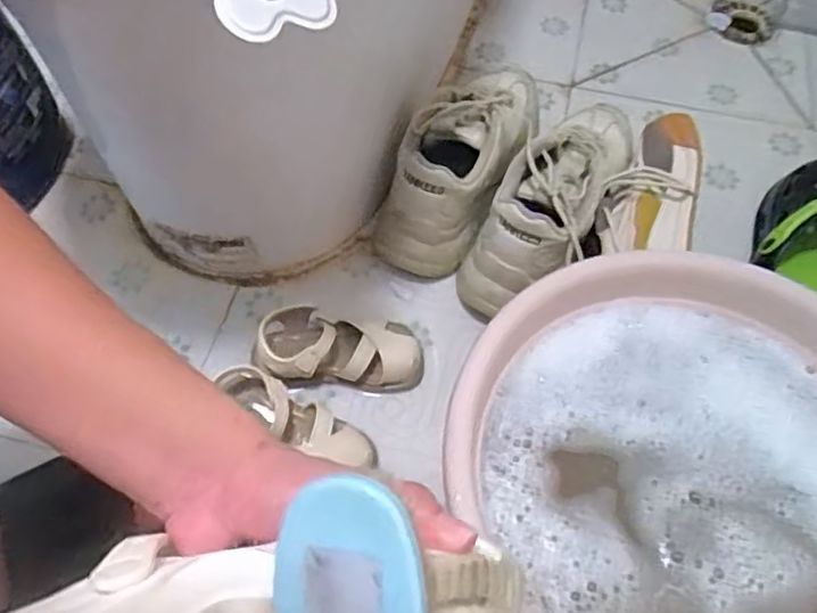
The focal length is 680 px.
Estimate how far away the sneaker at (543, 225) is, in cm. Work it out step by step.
Opposite edges: (600, 105), (489, 319)
Physical size parallel to the image plane ≈ 24.6 cm
Size in pixels = √((600 − 489)² + (319 − 105)²) = 241 px
Distance = focal length × physical size / size in pixels = 680 × 24.6 / 241 = 69.4 cm
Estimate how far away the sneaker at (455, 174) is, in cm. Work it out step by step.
Opposite edges: (512, 69), (396, 268)
Physical size parallel to the image plane ≈ 24.6 cm
Size in pixels = √((512 − 396)² + (268 − 69)²) = 230 px
Distance = focal length × physical size / size in pixels = 680 × 24.6 / 230 = 72.7 cm
